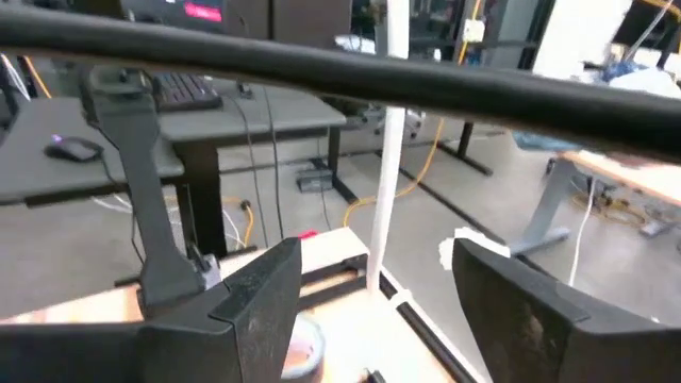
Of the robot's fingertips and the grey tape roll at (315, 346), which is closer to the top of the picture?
the robot's fingertips
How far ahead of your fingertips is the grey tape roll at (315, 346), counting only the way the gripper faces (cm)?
29.0
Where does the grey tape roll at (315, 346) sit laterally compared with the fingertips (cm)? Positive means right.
-5.7
